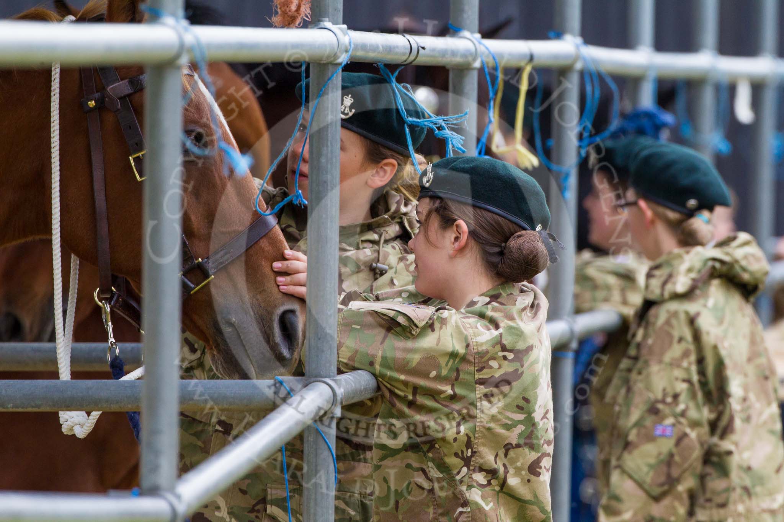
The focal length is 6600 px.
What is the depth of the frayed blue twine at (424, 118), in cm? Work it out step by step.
Edge pixels: (381, 63), (418, 173)
Real size ~ 19.4 cm
Apparent size = sqrt((418 - 381)**2 + (173 - 63)**2) = 116 px
Distance from the camera = focal length * real size / apparent size = 6600 * 19.4 / 116 = 1103.8 cm
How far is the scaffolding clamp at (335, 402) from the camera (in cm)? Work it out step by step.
Edge pixels: (322, 377), (334, 417)
Real size ~ 6.7 cm
Apparent size = sqrt((334 - 322)**2 + (417 - 377)**2) = 42 px
Distance from the camera = focal length * real size / apparent size = 6600 * 6.7 / 42 = 1052.9 cm
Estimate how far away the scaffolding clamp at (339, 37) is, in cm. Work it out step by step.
Edge pixels: (328, 21), (328, 62)
Real size ~ 6.7 cm
Apparent size = 62 - 21 = 41 px
Distance from the camera = focal length * real size / apparent size = 6600 * 6.7 / 41 = 1078.5 cm
